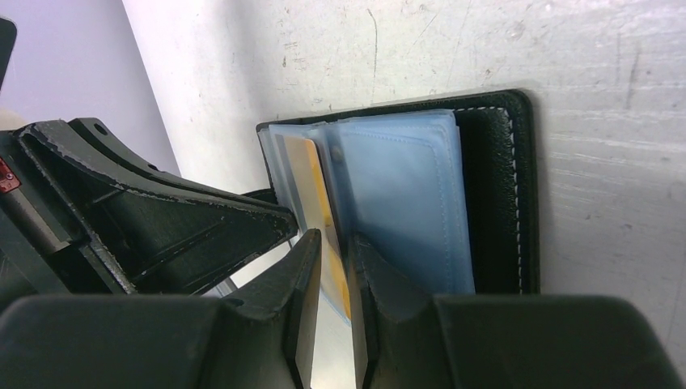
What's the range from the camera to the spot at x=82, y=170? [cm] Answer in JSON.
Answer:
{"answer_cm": 15.3}
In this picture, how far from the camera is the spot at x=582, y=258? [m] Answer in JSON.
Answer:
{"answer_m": 0.077}
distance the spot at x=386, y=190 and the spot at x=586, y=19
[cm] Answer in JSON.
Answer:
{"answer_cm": 7.0}
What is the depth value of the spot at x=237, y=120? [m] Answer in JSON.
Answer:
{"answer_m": 0.247}
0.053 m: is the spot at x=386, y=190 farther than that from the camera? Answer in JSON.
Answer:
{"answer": true}
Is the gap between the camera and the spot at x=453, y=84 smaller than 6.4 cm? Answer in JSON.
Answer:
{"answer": false}
